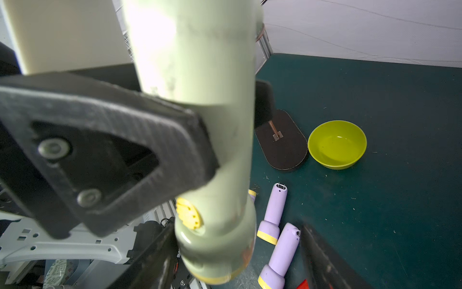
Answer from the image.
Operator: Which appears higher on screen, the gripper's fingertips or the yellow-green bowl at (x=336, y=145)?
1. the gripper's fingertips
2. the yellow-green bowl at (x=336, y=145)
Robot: 2. the yellow-green bowl at (x=336, y=145)
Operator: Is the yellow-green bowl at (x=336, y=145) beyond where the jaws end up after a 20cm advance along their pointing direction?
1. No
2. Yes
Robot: 2. Yes
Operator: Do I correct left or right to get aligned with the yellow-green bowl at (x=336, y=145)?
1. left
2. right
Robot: 2. right
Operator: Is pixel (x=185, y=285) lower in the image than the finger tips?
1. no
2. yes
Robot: 2. yes
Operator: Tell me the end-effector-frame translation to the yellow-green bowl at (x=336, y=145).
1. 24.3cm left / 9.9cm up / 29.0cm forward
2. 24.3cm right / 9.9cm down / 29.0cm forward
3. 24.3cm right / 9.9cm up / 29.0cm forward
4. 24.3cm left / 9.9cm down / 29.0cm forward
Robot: 2. 24.3cm right / 9.9cm down / 29.0cm forward
